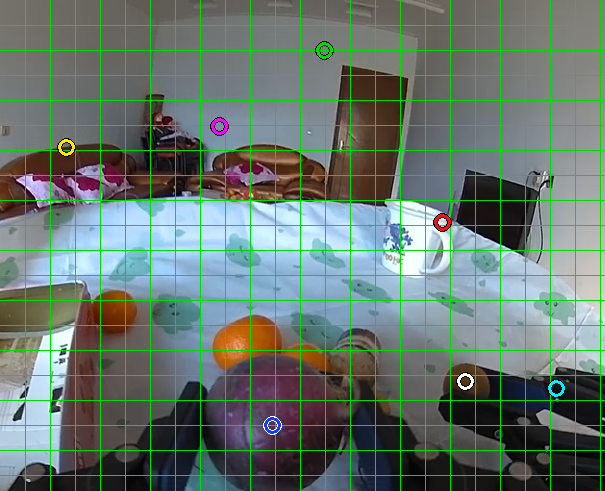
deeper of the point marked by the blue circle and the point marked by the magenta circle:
the point marked by the magenta circle
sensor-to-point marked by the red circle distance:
43.6 centimetres
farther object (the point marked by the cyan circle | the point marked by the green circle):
the point marked by the green circle
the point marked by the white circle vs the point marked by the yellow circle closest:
the point marked by the white circle
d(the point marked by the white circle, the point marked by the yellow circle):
340.9 centimetres
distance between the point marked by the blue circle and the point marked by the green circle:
472.8 centimetres
